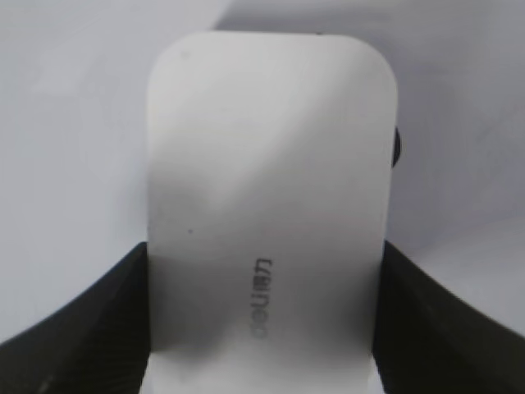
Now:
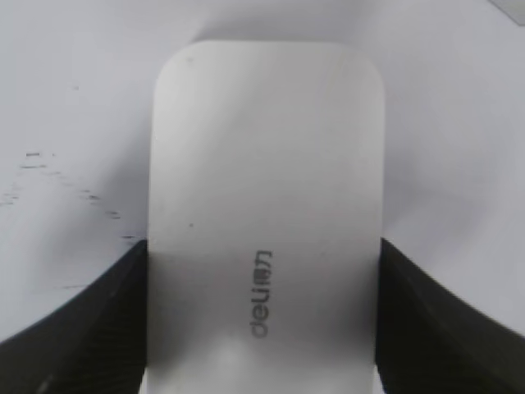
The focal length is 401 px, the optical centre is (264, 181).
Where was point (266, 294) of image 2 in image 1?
moved
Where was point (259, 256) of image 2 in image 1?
moved
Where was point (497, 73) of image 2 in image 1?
out of view
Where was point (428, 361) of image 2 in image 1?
on the gripper
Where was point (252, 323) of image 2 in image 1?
moved
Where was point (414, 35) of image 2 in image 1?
out of view
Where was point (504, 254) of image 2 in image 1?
out of view
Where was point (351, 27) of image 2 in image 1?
out of view
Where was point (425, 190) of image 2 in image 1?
out of view
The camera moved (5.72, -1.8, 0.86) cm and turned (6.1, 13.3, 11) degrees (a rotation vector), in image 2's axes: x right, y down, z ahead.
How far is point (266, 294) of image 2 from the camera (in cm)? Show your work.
Match in image 1: it moved, so can't triangulate
Depth by eye ≈ 10.3 cm
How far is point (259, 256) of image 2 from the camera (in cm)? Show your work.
Match in image 1: it moved, so can't triangulate
Depth by eye ≈ 10.3 cm
